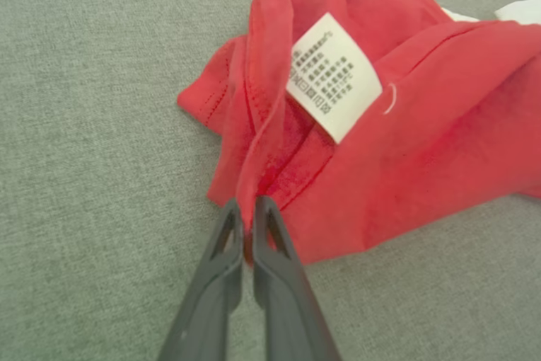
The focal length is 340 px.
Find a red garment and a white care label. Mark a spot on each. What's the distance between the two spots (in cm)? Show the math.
Red garment: at (505, 124), depth ≈ 14.2 cm
White care label: at (332, 84), depth ≈ 12.1 cm
Gap in the image plane ≈ 8.0 cm
Depth gap = 14.2 - 12.1 = 2.1 cm
Distance = √(gap in the image plane² + depth gap²) = √(8.0² + 2.1²) = 8.3 cm
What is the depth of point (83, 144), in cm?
14.5
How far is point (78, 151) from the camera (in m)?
0.14
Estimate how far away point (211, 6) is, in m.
0.21
